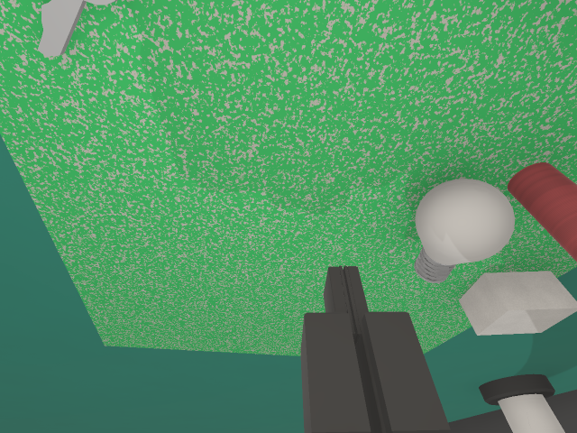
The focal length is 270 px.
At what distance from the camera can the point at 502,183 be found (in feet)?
0.418

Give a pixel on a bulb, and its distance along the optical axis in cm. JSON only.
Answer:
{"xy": [461, 226], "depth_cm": 10.2}

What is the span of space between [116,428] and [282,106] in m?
0.715

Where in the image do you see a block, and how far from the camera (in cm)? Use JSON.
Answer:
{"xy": [517, 302], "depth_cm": 16.8}

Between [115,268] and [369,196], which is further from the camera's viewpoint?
[115,268]

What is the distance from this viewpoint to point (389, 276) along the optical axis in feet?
0.593

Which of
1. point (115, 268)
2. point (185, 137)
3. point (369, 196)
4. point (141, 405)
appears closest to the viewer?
point (185, 137)

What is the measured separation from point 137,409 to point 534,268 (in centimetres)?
54.1

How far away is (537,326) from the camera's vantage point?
0.601ft

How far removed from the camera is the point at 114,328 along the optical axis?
219 mm

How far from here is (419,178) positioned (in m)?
0.123

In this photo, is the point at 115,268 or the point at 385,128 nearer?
the point at 385,128

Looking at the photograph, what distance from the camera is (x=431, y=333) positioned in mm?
255

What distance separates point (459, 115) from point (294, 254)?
104 millimetres

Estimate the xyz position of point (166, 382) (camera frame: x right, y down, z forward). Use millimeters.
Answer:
(-150, 204, 332)

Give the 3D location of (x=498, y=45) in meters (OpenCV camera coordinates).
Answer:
(0.067, -0.055, 0.086)

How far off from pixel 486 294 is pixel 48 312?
0.308m

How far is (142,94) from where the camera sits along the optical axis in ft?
0.303

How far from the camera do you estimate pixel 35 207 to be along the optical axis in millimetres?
126

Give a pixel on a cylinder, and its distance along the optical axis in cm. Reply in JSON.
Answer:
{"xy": [549, 201], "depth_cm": 10.9}
